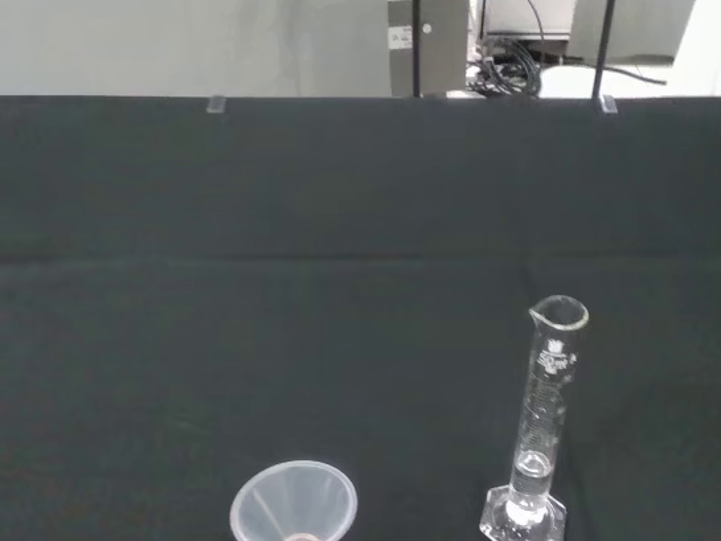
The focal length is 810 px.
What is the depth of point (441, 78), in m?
2.36
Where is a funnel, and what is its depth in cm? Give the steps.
Location: (293, 512)
Opposite edges: (234, 537), (341, 537)
Size in the image = 341 − 234 = 107 px
Physical size ≈ 5.4 cm
Depth = focal length × physical size / size in the image = 810 × 5.4 / 107 = 40.9 cm
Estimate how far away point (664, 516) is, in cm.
57.3
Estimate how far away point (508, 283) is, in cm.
76.4
